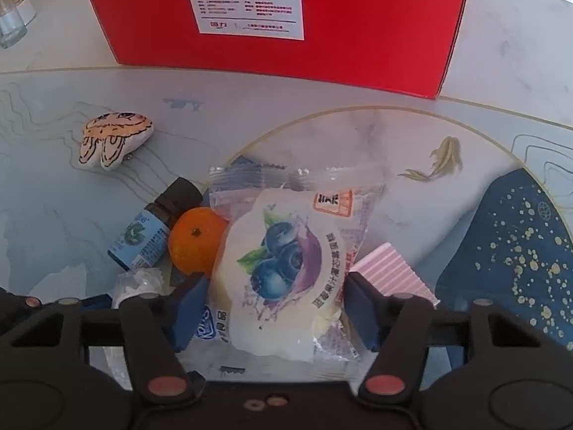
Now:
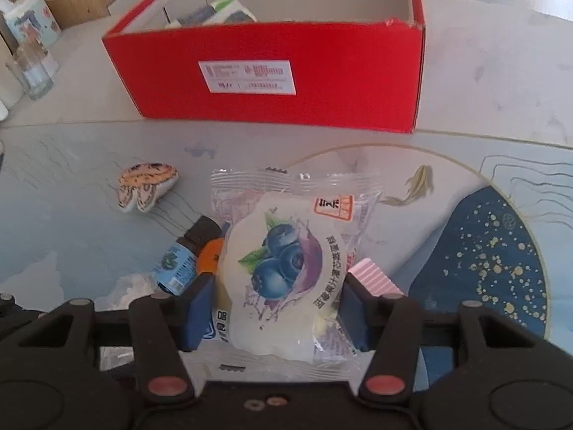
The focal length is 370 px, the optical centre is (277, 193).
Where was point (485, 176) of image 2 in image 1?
[517, 156]
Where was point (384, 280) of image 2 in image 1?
[406, 272]
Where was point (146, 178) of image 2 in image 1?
[114, 129]
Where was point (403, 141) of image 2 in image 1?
[427, 108]
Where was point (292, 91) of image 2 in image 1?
[300, 36]
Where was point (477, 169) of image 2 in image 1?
[509, 148]
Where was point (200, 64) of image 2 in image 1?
out of view
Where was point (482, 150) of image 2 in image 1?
[512, 128]
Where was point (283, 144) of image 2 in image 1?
[283, 100]
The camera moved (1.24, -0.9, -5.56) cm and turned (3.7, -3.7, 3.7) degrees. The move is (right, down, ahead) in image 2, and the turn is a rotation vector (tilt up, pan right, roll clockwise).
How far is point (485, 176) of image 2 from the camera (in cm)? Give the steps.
Same point in image 1: (517, 156)
Lens distortion: too large to triangulate
Estimated depth ≈ 26.4 cm
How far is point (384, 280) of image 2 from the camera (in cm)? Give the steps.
Same point in image 1: (406, 272)
Lens distortion: too large to triangulate
Estimated depth ≈ 22.9 cm
